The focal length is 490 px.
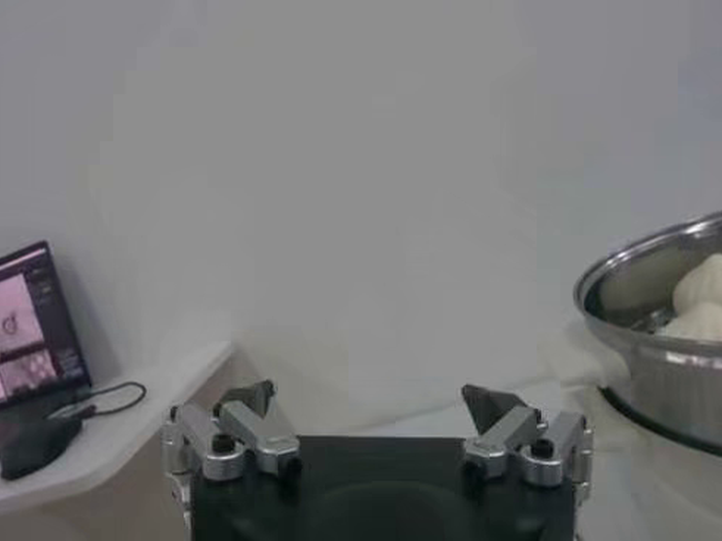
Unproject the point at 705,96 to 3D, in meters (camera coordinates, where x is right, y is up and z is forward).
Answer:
(0.431, 0.218, 0.611)

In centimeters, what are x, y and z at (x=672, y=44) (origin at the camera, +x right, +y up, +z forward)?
(38.6, 27.9, 60.3)

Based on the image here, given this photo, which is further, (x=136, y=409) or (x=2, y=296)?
(x=2, y=296)

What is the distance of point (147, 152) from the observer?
74.2 cm

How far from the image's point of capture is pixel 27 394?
2.635 feet

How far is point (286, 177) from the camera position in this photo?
2.358ft

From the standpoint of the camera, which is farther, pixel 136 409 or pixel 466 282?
pixel 466 282

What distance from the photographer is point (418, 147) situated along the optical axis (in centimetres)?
68.2

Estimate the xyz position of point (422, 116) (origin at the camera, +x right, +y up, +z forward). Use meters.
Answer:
(0.085, 0.213, 0.673)

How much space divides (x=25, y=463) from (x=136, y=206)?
403 mm

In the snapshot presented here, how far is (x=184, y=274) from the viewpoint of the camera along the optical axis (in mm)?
772

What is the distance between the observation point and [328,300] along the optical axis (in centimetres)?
74.6

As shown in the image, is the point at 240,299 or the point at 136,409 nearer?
the point at 136,409

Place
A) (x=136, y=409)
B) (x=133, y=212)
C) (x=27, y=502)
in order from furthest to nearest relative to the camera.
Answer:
(x=133, y=212), (x=136, y=409), (x=27, y=502)

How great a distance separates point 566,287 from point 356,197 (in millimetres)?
326

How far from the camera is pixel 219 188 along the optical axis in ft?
2.42

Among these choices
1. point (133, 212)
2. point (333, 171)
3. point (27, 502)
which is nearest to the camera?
point (27, 502)

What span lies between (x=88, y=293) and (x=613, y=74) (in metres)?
0.85

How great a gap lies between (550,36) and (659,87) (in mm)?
152

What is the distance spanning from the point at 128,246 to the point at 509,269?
0.60 m

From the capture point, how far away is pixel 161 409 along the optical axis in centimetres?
57.1

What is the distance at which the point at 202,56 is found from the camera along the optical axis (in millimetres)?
701

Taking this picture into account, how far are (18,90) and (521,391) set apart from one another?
0.91 meters
